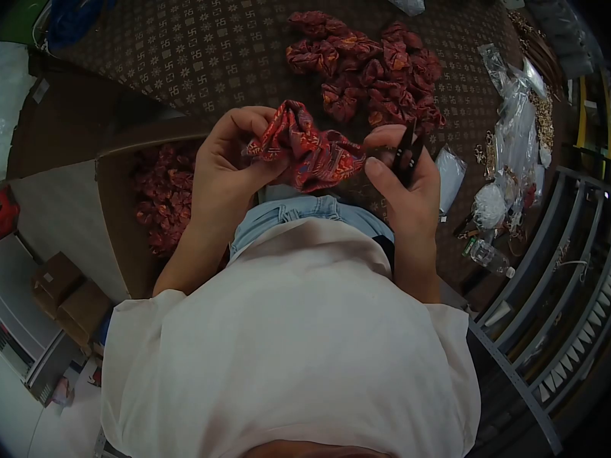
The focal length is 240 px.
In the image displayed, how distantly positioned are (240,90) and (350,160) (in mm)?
358

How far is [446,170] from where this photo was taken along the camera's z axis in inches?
19.49

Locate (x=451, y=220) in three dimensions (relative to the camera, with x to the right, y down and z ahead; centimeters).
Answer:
(41.4, -2.5, 57.1)

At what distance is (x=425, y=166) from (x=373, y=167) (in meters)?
0.05

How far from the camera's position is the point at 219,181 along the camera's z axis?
172 millimetres

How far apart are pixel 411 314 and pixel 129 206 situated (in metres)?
1.10

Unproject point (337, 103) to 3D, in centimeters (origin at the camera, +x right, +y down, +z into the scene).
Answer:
(6.6, -24.9, 41.5)

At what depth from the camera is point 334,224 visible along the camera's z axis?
0.30 m

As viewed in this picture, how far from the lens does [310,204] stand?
39.2 centimetres

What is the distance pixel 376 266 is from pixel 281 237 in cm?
13.6

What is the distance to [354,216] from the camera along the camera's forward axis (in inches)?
15.65

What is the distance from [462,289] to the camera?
2.290ft

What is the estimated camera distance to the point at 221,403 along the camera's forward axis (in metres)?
0.12

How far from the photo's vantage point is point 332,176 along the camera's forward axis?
0.18m

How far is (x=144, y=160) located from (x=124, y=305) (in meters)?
0.91

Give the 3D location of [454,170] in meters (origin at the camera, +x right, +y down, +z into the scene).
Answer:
(0.383, -0.148, 0.498)

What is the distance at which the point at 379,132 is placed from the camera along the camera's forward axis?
0.18 metres
